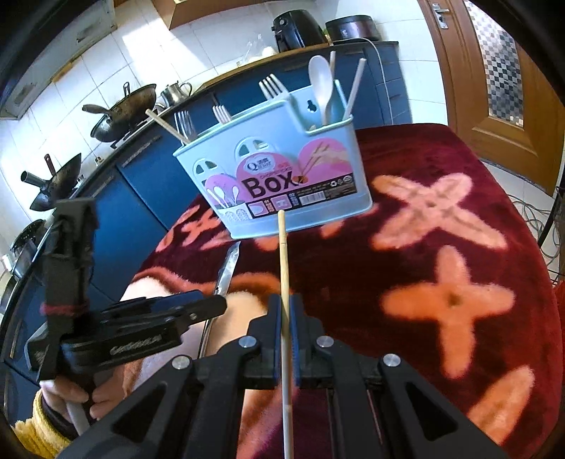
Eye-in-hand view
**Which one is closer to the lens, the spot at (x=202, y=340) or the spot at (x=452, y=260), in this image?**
the spot at (x=452, y=260)

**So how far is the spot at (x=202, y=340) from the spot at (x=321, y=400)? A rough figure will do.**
12 cm

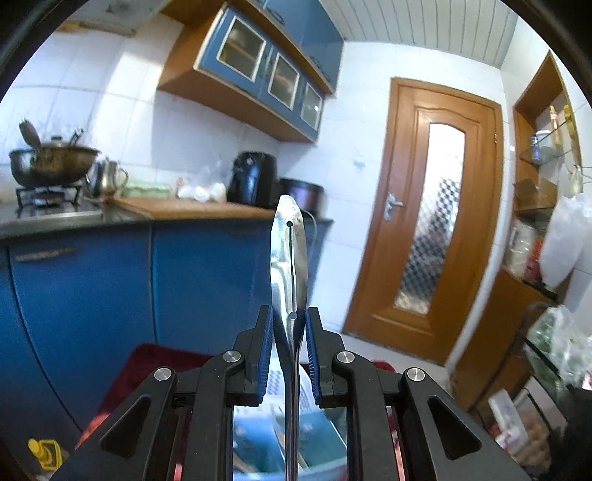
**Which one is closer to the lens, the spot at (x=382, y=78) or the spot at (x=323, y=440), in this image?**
the spot at (x=323, y=440)

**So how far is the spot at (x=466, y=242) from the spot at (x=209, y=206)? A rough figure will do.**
147 cm

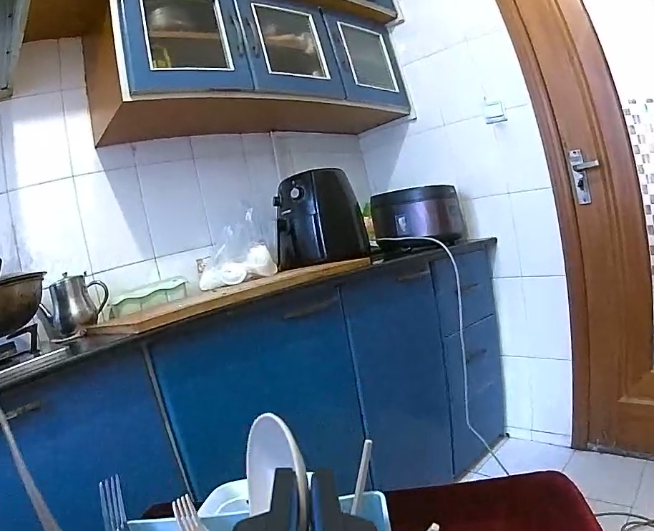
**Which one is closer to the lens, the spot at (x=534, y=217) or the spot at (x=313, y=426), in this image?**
the spot at (x=313, y=426)

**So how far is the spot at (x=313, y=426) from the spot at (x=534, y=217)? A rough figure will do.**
104 cm

